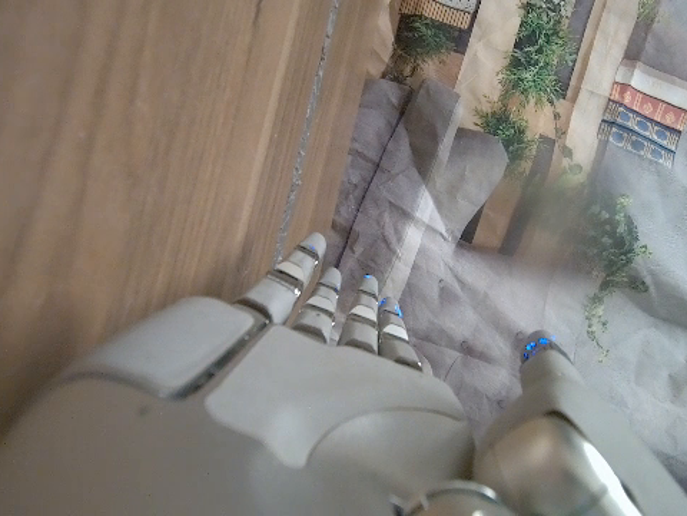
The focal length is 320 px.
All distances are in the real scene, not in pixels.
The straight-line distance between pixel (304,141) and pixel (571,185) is 0.455 m.
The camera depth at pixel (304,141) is 0.279 m.
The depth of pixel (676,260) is 0.469 m.
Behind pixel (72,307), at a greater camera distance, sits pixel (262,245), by 0.138 m.
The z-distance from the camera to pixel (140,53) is 0.103 m.
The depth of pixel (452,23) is 0.522 m.
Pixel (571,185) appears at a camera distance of 0.483 m.
